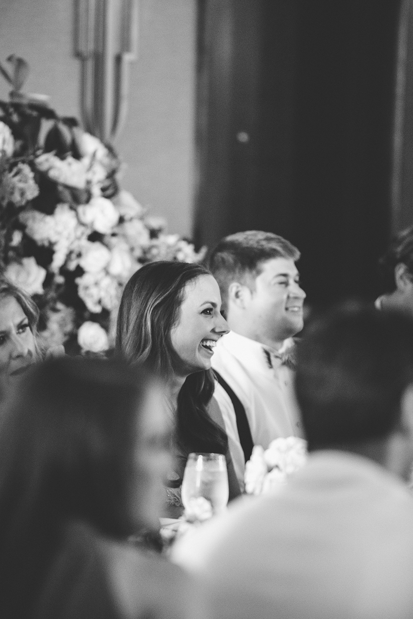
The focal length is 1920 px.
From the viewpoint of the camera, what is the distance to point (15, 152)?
21.5 ft

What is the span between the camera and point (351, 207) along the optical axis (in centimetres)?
1001

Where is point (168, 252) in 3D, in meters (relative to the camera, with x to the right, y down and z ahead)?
(-0.15, -0.22, 7.27)

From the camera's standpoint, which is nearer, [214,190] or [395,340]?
[395,340]

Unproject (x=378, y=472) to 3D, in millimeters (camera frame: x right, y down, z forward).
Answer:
(217, 206, 2414)

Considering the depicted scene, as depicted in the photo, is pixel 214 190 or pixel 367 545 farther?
pixel 214 190

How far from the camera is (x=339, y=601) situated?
2.21 meters

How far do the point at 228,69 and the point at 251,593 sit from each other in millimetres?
7470

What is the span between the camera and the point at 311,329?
2.71m

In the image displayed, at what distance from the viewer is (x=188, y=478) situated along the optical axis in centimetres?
408

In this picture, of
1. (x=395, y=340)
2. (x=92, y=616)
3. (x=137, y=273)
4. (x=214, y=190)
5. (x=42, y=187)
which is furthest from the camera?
(x=214, y=190)

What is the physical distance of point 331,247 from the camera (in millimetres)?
9992

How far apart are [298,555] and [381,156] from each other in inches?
305

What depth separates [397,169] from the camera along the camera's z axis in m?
9.83

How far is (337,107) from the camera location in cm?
998

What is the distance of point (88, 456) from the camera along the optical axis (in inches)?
88.5

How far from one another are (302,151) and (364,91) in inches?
17.6

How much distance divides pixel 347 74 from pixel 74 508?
786 cm

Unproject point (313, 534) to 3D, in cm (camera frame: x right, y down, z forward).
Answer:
(13, 27, 226)

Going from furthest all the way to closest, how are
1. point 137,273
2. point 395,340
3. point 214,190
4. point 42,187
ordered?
1. point 214,190
2. point 42,187
3. point 137,273
4. point 395,340

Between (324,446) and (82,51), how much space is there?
595cm

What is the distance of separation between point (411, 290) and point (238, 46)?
2.15m

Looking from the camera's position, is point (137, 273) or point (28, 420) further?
point (137, 273)
